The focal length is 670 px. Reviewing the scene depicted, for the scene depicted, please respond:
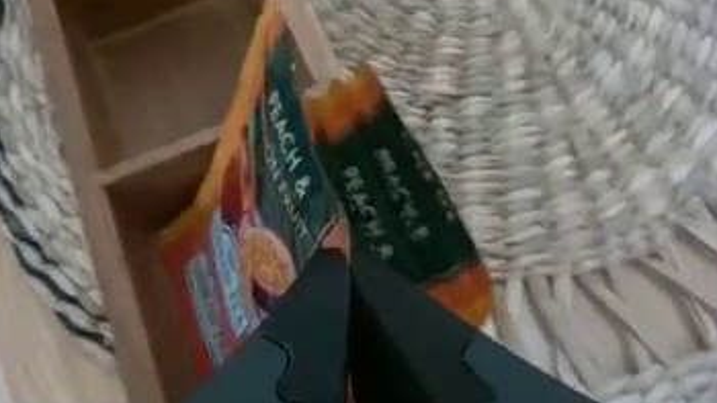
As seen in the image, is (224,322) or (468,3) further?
(468,3)

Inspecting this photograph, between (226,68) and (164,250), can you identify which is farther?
(226,68)

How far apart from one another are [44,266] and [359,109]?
12.7cm

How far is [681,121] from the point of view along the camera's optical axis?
226 mm

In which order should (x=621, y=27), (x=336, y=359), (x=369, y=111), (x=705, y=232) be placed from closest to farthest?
(x=336, y=359), (x=369, y=111), (x=705, y=232), (x=621, y=27)

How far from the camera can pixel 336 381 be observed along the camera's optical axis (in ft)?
0.218

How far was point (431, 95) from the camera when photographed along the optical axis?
23.2 cm

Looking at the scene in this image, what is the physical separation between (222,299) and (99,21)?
0.393 ft

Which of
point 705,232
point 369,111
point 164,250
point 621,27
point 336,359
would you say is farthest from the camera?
point 621,27

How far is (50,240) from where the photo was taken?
0.216 m

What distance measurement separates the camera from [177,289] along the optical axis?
175 millimetres

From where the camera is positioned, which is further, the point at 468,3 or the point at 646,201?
the point at 468,3

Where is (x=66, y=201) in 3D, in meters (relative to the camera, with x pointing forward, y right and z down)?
(0.220, -0.101, 0.000)

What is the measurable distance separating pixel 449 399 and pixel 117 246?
122 millimetres

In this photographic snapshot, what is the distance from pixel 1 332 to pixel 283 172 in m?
0.135

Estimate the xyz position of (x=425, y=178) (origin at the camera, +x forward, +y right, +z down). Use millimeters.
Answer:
(149, 14, -5)

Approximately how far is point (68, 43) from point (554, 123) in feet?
0.516

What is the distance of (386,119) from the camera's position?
0.507 feet

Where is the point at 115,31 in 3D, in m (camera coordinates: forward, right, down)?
(0.228, -0.088, -0.061)

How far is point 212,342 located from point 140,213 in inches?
1.71

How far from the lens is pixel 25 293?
8.42 inches

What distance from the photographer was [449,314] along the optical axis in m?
0.084

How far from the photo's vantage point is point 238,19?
0.762 ft
